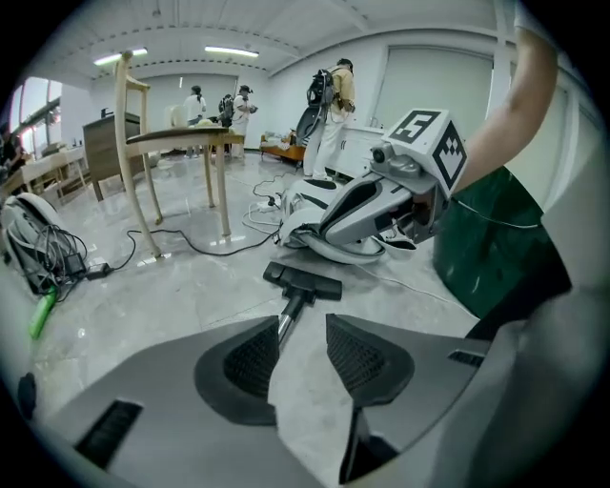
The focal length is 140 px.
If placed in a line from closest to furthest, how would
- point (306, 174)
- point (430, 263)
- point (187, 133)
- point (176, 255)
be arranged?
point (187, 133) → point (176, 255) → point (430, 263) → point (306, 174)

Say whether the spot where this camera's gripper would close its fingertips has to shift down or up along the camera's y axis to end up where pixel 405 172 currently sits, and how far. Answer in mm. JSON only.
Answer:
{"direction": "up", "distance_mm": 126}

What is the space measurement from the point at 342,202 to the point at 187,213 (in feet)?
2.812

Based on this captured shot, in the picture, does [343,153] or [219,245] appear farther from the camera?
[343,153]

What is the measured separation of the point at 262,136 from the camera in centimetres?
295.9

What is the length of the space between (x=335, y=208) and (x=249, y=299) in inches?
13.27

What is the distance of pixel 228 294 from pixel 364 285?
45.6cm

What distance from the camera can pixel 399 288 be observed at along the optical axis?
0.514 meters

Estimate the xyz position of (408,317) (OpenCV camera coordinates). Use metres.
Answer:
(0.367, 0.255, 0.408)

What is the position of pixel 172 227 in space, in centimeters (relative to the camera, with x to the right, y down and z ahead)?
(-63.1, -8.6, 54.6)

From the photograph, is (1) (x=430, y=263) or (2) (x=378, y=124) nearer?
(1) (x=430, y=263)

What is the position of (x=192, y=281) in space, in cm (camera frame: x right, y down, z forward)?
(-33.9, 11.1, 36.7)

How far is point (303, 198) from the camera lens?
46.7 cm

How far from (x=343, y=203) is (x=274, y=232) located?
0.516 metres

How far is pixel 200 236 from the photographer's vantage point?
534mm

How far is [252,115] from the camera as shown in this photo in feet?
10.663

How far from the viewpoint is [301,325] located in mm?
333

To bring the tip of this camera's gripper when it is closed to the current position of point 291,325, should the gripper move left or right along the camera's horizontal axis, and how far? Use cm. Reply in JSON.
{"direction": "left", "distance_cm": 3.9}

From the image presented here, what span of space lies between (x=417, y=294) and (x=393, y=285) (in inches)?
5.16

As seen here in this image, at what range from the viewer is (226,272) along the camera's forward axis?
428 millimetres

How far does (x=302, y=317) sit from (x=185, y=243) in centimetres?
53.0

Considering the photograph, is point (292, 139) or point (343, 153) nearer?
point (343, 153)

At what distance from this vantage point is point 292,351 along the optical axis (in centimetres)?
28.0

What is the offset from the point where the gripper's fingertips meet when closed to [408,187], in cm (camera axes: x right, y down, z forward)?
(9.2, -10.9, 0.4)

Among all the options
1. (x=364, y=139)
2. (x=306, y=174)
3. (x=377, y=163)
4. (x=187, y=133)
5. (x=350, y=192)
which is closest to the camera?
(x=377, y=163)

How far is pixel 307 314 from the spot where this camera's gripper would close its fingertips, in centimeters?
28.3

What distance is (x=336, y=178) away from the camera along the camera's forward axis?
2030 mm
